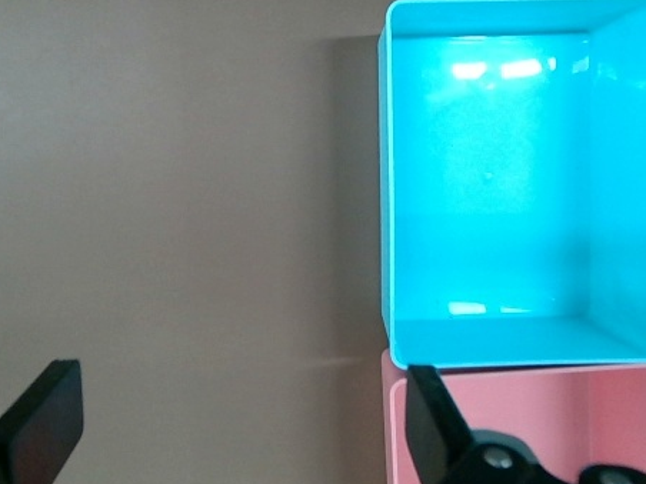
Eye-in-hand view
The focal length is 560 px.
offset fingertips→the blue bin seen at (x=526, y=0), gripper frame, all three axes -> Right by 0.219m, up by 0.171m, forward by 0.322m.
